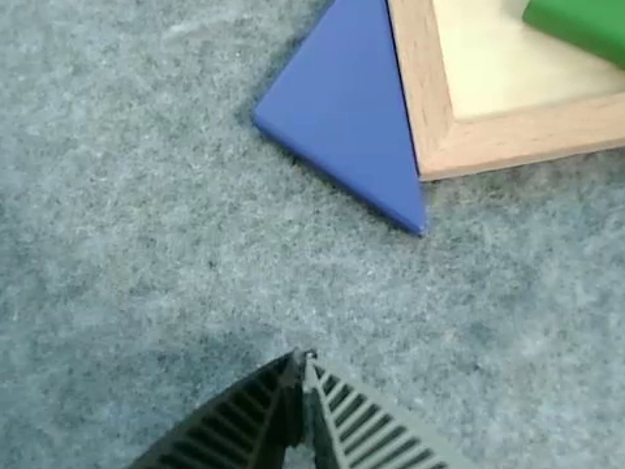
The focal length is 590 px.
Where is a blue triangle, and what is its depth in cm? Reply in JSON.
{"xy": [333, 106], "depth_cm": 12.8}
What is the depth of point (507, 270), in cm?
13.1
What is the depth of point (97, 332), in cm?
13.8
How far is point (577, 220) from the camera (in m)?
0.13
